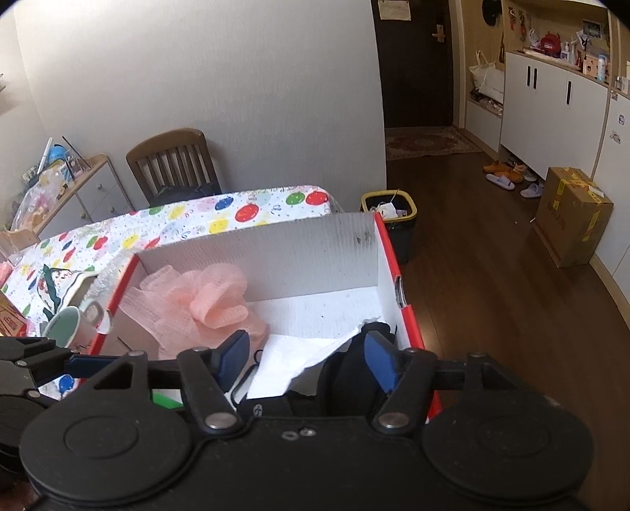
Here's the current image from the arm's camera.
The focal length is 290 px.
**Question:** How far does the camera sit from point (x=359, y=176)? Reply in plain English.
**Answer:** The z-distance from the camera to point (x=359, y=176) is 50.8 inches.

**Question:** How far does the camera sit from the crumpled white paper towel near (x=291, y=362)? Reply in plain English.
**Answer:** The z-distance from the camera to the crumpled white paper towel near (x=291, y=362) is 11.3 inches.

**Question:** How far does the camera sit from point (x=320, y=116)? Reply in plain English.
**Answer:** The z-distance from the camera to point (x=320, y=116) is 42.7 inches.

